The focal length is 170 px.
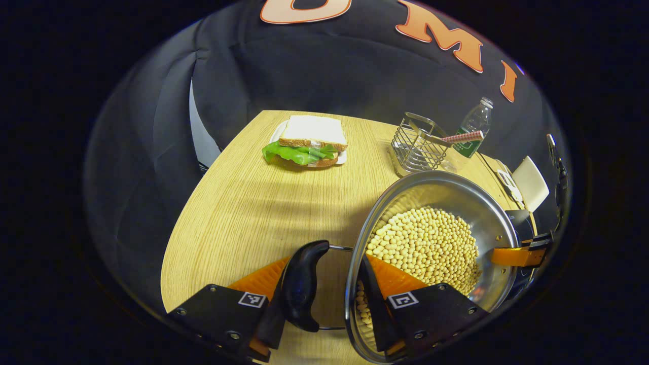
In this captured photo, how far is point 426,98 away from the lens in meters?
0.362

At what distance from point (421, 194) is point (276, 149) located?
19.7 cm

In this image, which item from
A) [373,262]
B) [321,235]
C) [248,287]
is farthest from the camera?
[321,235]

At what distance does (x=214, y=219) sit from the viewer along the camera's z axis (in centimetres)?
16.0

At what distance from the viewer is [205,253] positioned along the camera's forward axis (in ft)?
0.425

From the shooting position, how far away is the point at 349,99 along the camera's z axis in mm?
419

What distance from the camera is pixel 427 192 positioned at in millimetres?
166

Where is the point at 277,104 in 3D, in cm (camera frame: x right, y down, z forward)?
(-15.0, -29.5, 44.7)

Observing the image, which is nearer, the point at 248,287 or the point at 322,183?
the point at 248,287

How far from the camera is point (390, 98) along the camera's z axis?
1.291ft

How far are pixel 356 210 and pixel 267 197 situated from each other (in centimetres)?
11.2

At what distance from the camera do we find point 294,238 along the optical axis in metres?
0.162

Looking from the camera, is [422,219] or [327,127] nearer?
[422,219]

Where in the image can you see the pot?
(486, 218)

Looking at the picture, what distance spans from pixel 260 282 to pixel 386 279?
8.7 centimetres

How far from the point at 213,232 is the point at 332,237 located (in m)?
0.138

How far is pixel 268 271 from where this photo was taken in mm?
104

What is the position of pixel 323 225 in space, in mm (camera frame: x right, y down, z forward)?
(0, 51, 176)
